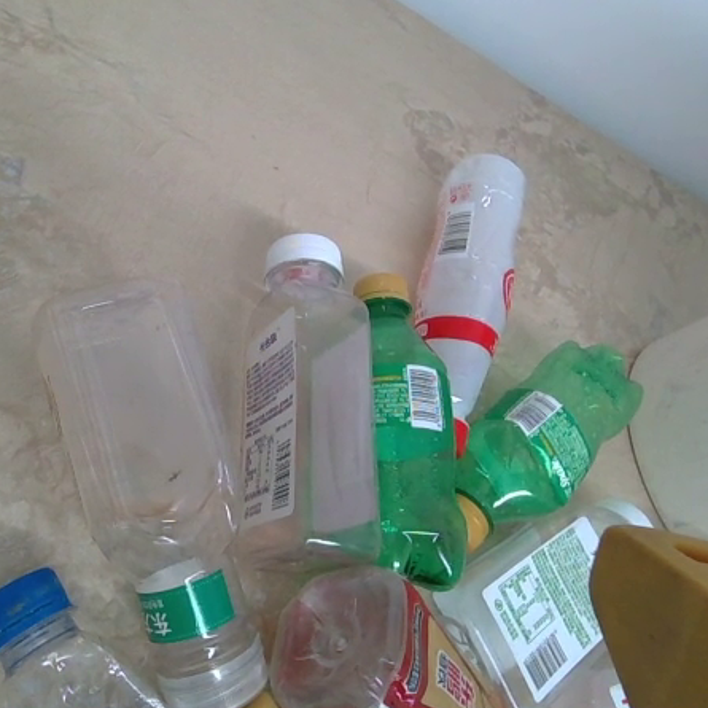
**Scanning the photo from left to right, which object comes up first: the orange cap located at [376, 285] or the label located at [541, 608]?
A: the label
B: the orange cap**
B

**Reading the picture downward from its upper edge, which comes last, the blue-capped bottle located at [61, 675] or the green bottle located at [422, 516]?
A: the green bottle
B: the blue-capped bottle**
B

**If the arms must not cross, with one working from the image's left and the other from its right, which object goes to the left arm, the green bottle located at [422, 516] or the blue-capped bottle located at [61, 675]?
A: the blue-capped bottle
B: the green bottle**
A

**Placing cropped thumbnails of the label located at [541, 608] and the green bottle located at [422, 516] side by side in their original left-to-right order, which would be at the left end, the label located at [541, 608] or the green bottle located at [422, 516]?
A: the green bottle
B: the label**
A

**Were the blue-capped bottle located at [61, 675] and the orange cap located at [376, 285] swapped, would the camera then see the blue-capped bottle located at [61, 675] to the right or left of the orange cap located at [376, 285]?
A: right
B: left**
A

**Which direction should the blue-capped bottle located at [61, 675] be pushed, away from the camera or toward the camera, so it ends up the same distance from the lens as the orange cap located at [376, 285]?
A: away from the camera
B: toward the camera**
A

